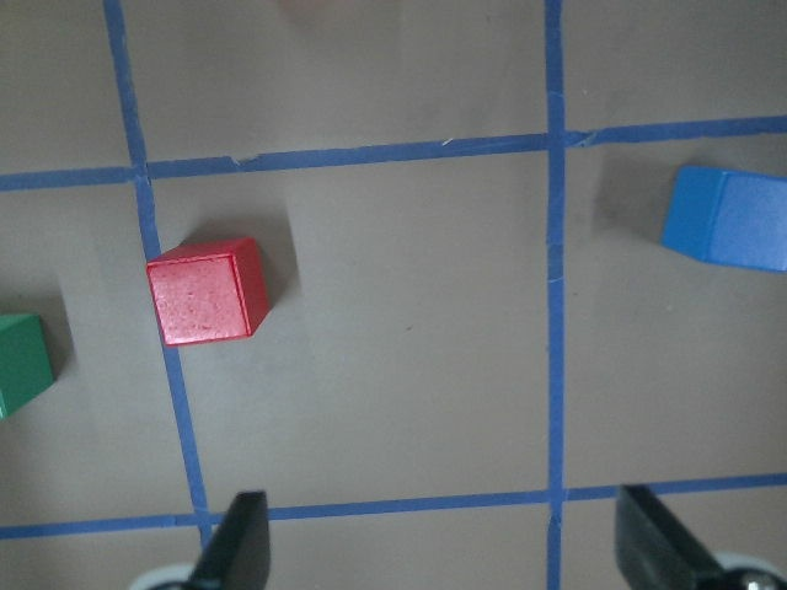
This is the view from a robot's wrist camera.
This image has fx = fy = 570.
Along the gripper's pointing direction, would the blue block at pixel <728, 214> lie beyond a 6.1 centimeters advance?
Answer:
yes
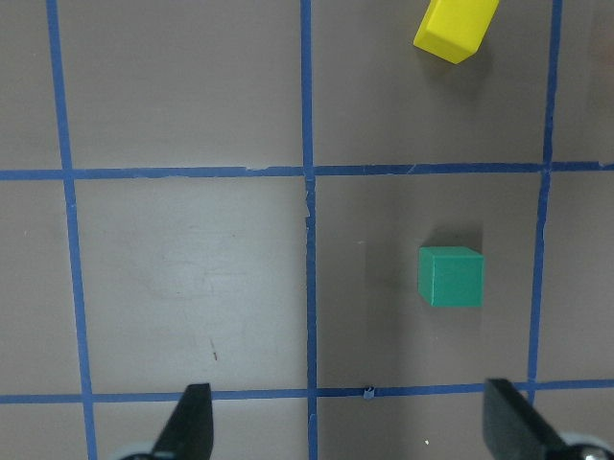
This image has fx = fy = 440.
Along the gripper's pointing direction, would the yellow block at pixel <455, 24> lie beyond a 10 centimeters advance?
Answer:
yes
